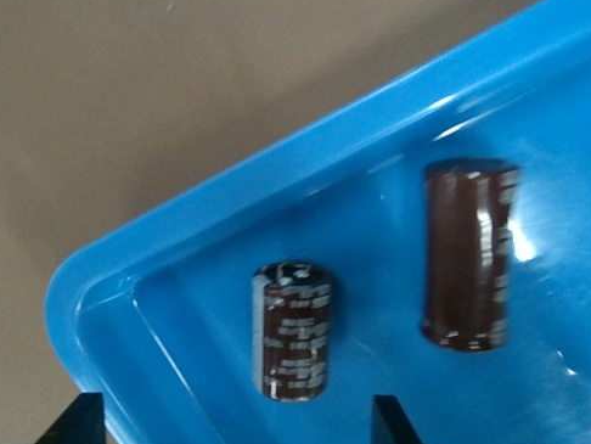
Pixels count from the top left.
Left/right offset of the electrolytic capacitor at (471, 190) with respect to the end effector? No need to be exact. -> right: 71 mm
up/down in my cam frame to face the electrolytic capacitor at (471, 190) -> up
